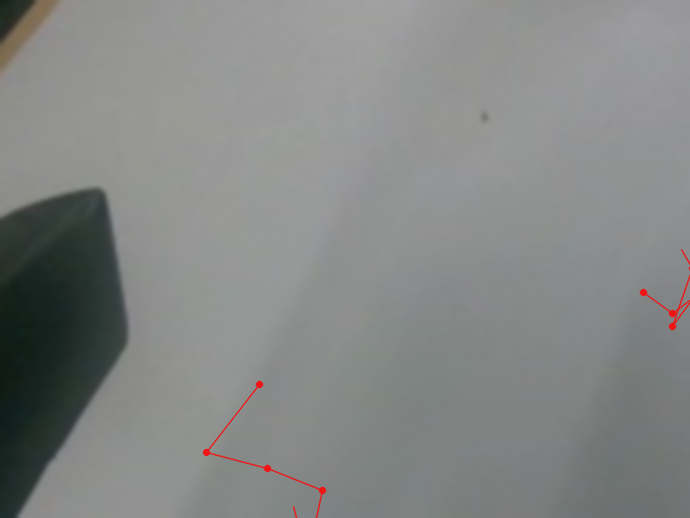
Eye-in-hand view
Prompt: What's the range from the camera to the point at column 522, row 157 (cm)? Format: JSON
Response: {"value_cm": 20.2}

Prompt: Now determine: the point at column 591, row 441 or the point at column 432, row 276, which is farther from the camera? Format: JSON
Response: {"value": "point at column 432, row 276"}

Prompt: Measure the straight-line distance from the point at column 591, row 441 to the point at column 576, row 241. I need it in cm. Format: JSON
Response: {"value_cm": 5.5}

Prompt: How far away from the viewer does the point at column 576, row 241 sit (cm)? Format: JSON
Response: {"value_cm": 18.2}

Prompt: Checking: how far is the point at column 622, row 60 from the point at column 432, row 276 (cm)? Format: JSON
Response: {"value_cm": 9.1}

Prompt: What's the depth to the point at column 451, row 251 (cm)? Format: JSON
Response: {"value_cm": 19.7}

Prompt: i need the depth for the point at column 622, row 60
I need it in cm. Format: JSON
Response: {"value_cm": 20.5}

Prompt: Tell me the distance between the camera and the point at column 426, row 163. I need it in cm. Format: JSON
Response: {"value_cm": 21.7}

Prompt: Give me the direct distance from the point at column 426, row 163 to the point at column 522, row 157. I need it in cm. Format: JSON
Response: {"value_cm": 3.1}

